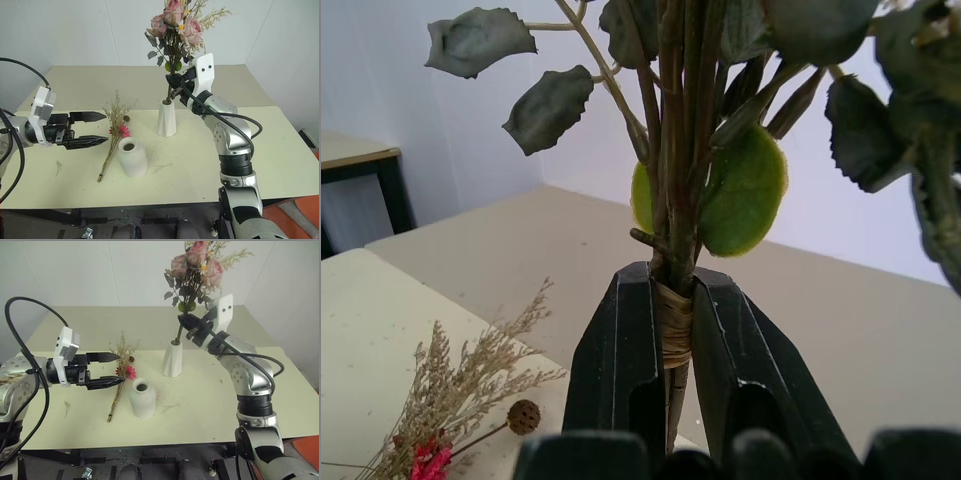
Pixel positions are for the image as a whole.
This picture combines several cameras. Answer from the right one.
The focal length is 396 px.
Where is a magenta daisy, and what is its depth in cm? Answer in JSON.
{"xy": [422, 462], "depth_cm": 26.3}
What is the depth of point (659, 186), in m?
0.091
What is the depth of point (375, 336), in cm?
44.2
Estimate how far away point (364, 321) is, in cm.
46.8
